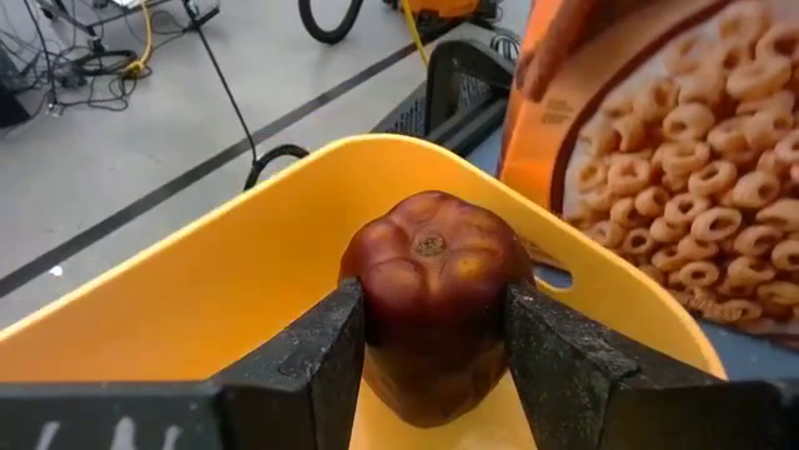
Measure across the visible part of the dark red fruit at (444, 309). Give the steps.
Physical size ≈ 6.0 cm
Edges: (416, 194), (469, 409)
Size in pixels = √((469 - 416)² + (409 - 194)²) = 221 px
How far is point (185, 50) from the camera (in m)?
2.062
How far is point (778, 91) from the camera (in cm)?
12.4
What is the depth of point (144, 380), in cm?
13.8
